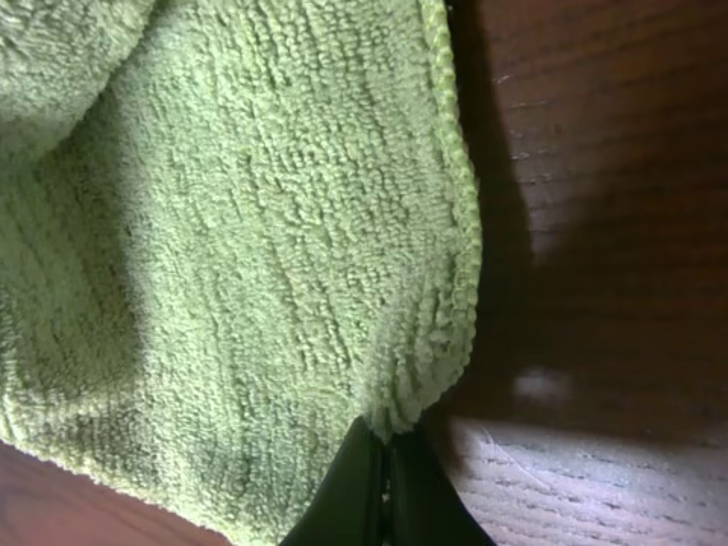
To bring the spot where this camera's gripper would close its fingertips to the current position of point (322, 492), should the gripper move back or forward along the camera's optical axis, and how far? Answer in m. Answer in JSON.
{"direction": "back", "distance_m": 0.028}

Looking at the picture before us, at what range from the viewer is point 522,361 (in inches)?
3.38

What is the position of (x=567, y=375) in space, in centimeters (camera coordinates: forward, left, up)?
(8.2, -3.5, -1.7)

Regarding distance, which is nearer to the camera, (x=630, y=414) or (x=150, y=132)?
(x=630, y=414)

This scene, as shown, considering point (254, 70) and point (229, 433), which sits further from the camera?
point (229, 433)

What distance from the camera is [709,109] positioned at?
0.199 ft

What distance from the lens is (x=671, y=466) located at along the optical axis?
78 millimetres

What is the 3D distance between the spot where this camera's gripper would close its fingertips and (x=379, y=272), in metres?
0.04

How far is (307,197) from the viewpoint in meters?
0.10

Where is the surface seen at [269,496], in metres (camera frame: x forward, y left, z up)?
(0.123, 0.023, -0.056)

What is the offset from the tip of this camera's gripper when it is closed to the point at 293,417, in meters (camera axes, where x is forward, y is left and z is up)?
(0.021, 0.019, 0.001)

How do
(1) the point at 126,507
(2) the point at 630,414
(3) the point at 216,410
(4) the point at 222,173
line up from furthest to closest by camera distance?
1. (1) the point at 126,507
2. (3) the point at 216,410
3. (4) the point at 222,173
4. (2) the point at 630,414

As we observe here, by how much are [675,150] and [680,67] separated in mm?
10

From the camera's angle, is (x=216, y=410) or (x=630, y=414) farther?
(x=216, y=410)

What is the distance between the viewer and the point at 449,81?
7.7cm

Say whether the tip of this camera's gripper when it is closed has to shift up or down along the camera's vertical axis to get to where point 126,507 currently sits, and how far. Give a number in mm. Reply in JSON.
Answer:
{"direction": "down", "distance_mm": 59}

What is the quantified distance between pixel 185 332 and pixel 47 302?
1.42 inches

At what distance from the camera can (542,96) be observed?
0.07 metres

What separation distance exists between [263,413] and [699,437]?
0.09 metres

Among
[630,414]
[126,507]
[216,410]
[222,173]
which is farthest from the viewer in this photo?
[126,507]

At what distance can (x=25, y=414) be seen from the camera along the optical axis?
0.13 meters

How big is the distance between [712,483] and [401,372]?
5.2cm

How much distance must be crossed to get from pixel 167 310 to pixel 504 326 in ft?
0.29

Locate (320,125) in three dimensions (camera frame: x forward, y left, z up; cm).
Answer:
(9.3, 0.8, 2.8)

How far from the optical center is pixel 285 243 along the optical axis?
105mm

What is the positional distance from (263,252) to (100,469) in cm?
8.8

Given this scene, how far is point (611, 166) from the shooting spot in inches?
2.70
